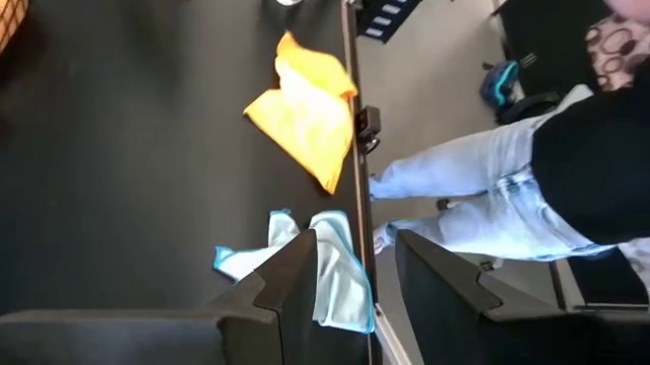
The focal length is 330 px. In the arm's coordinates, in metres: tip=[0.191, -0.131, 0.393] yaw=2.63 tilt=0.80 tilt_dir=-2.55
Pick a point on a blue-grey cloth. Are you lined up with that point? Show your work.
Blue-grey cloth: pixel (343, 305)
Going straight down, the gripper lands at: (216, 289)
Gap right in the picture ≈ 0.179 m
Gap up in the picture ≈ -0.021 m
Picture right, in the arm's axes = (cos(yaw), sin(yaw)) = (cos(2.63), sin(2.63)) = (-0.872, 0.490)
Picture up, in the arm's axes = (-sin(yaw), cos(yaw)) = (-0.490, -0.872)
Move = gap right × picture right + gap up × picture up = 0.179 × (-0.872, 0.490) + (-0.021) × (-0.490, -0.872) = (-0.146, 0.106) m
Target = tip + move = (0.191, -0.131) + (-0.146, 0.106) = (0.045, -0.025) m
Length of the move = √((-0.146)² + 0.106²) = 0.180 m
Lined up (within 0.02 m)? 0.180 ≥ 0.02, so no
